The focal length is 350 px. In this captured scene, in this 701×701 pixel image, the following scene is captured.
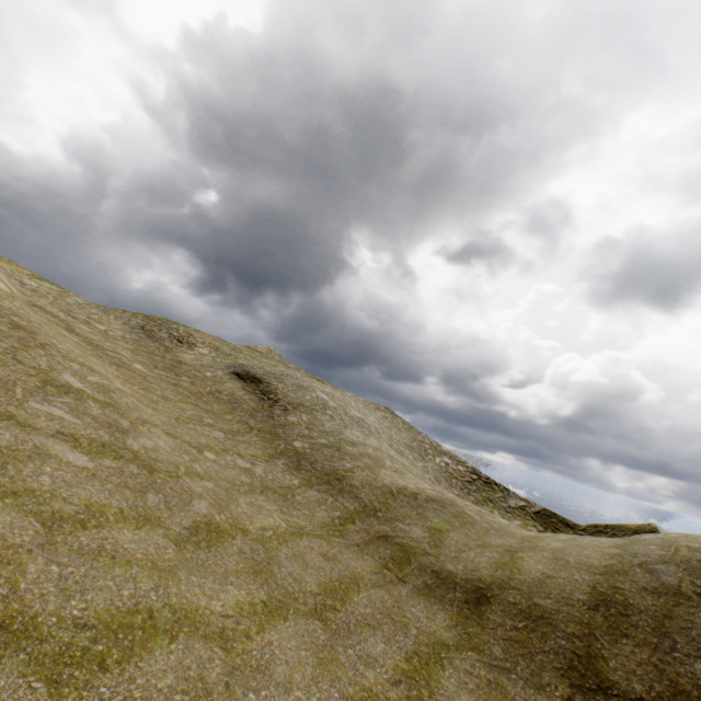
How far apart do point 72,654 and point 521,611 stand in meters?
11.6

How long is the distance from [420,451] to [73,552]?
36.1 meters

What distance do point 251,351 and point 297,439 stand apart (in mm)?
42714

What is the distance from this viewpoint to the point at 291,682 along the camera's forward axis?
7242 millimetres

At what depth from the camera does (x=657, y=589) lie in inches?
442

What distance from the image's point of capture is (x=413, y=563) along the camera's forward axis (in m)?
13.3

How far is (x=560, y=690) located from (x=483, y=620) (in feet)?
7.96

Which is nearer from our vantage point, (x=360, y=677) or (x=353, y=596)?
(x=360, y=677)

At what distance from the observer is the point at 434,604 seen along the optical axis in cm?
1153

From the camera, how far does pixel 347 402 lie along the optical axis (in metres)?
38.0

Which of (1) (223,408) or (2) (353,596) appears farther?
(1) (223,408)

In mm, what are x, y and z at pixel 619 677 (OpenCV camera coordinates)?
(6833, 8308, 8906)

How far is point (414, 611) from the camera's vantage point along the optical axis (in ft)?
35.7

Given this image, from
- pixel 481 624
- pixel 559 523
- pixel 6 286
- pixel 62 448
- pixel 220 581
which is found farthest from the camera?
pixel 559 523

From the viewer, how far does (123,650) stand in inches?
243

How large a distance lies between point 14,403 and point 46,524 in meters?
4.67

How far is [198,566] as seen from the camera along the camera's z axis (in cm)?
926

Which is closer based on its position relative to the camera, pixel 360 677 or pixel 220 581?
pixel 360 677

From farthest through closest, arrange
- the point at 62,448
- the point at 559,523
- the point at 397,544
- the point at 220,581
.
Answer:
the point at 559,523, the point at 397,544, the point at 62,448, the point at 220,581

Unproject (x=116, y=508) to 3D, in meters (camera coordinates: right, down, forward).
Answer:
(-6.09, 4.12, 9.13)

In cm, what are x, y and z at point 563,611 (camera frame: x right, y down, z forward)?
(657, 805, 1080)

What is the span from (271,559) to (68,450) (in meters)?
6.74

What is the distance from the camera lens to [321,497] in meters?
16.8
